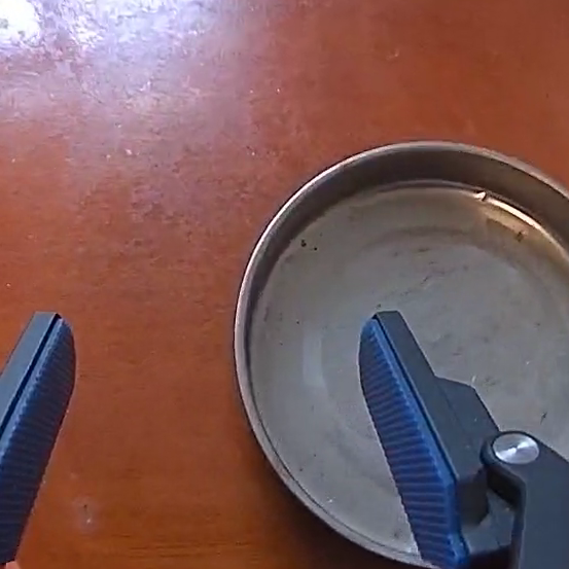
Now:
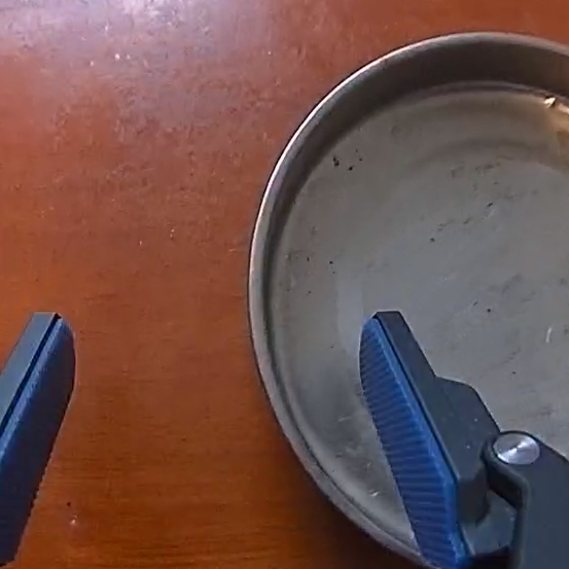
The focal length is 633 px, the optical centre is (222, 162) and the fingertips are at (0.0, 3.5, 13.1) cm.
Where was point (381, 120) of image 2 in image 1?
[341, 211]
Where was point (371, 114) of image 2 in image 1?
[334, 205]
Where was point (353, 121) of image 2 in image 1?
[319, 211]
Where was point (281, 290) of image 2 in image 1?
[258, 343]
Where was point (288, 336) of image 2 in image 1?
[264, 380]
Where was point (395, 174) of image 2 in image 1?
[351, 253]
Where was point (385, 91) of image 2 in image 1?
[345, 187]
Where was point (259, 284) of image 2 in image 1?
[242, 337]
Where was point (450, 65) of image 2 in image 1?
[399, 167]
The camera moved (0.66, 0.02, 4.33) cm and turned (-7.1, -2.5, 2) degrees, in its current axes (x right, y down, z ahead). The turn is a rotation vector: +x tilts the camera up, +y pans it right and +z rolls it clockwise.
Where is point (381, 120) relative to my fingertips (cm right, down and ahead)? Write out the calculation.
In image 1: (341, 211)
Lens distortion: too large to triangulate
Estimated depth ≈ 16.4 cm
Right of the camera = (x - centre x) · depth / focal length = (381 - 222) · 16.4 / 633 = 4.1 cm
Down from the camera = (y - centre y) · depth / focal length = (120 - 162) · 16.4 / 633 = -1.1 cm
From the fingertips = (right, down, depth) - fingertips = (4.1, -1.1, 16.4) - (0.0, 3.5, 13.1) = (4.1, -4.6, 3.3) cm
Would closing now pinch that exact spot? no
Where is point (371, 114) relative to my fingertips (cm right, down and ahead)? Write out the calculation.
In image 1: (334, 205)
Lens distortion: small
With the camera's turn undone = (334, 205) rotated by (7.1, 2.5, -2) degrees = (363, 122)
Disparity in x = 363 - 371 = -8 px, too small to triangulate
Estimated depth ≈ 16.2 cm
Right of the camera = (x - centre x) · depth / focal length = (371 - 222) · 16.2 / 633 = 3.8 cm
Down from the camera = (y - centre y) · depth / focal length = (114 - 162) · 16.2 / 633 = -1.2 cm
From the fingertips = (right, down, depth) - fingertips = (3.8, -1.2, 16.2) - (0.0, 3.5, 13.1) = (3.8, -4.7, 3.1) cm
Would closing now pinch that exact spot? no
